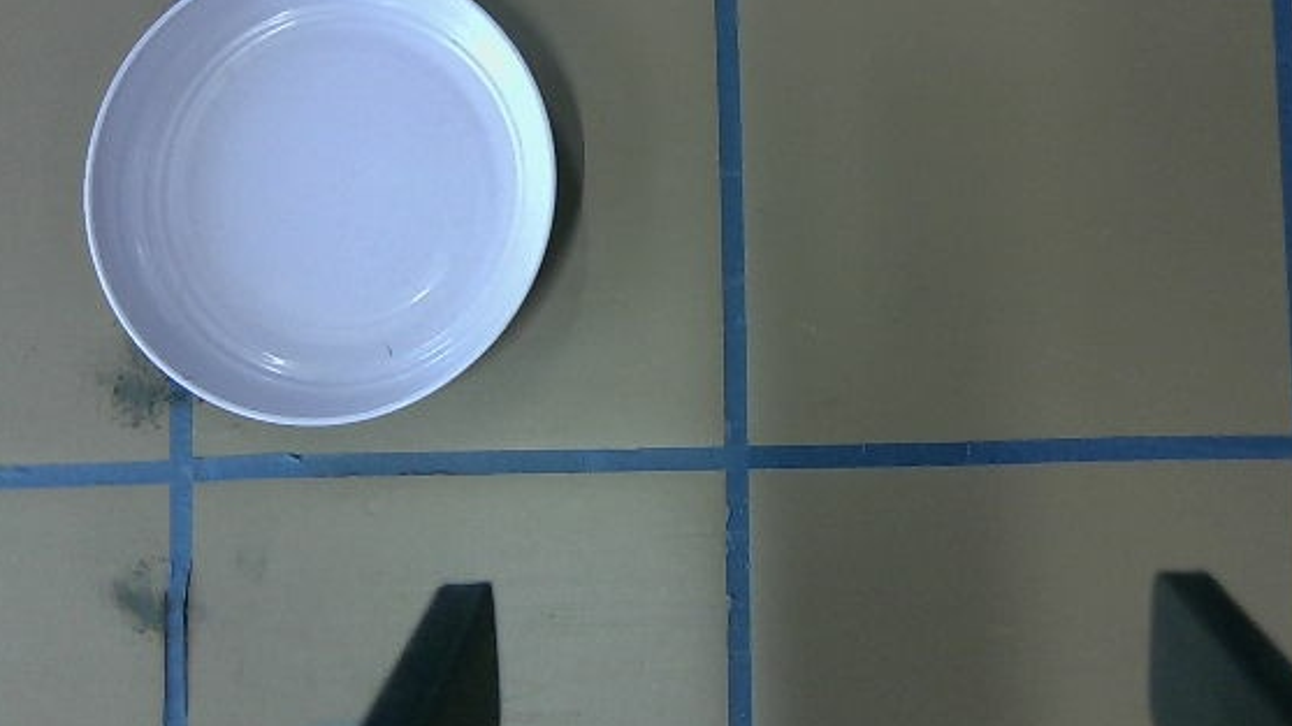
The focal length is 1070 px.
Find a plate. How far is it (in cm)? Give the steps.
Pixel: (321, 186)
Opposite edges: (84, 186), (553, 186)
Size in pixels = 553 − 84 = 469 px
Actual size ≈ 19.6 cm
Distance = focal length × actual size ÷ size in pixels = 1070 × 19.6 ÷ 469 = 44.7 cm
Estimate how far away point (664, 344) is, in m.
0.458
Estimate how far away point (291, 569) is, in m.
0.455
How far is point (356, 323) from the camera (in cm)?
45.9
